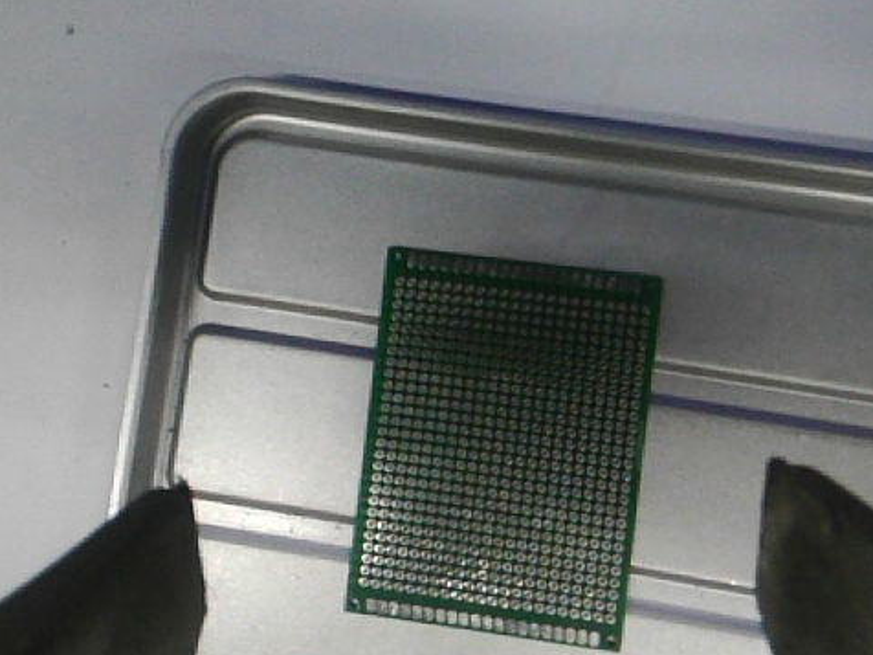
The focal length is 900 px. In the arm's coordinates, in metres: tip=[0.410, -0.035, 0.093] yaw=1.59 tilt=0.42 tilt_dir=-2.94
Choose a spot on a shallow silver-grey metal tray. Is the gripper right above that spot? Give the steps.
Shallow silver-grey metal tray: pixel (433, 136)
Where the gripper would land: (511, 466)
Offset right in the picture: about -0.016 m
Offset up in the picture: about 0.072 m
Picture right, in the arm's axes = (cos(yaw), sin(yaw)) = (cos(1.59), sin(1.59)) = (-0.019, 1.000)
Picture up, in the arm's axes = (-sin(yaw), cos(yaw)) = (-1.000, -0.019)
Move = offset right * picture right + offset up * picture up = -0.016 * (-0.019, 1.000) + 0.072 * (-1.000, -0.019) = (-0.072, -0.017) m
New position = tip + move = (0.410, -0.035) + (-0.072, -0.017) = (0.338, -0.052) m
Distance to move = sqrt((-0.072)^2 + (-0.017)^2) = 0.074 m
Lined up (within 0.02 m)? 0.074 >= 0.02, so no
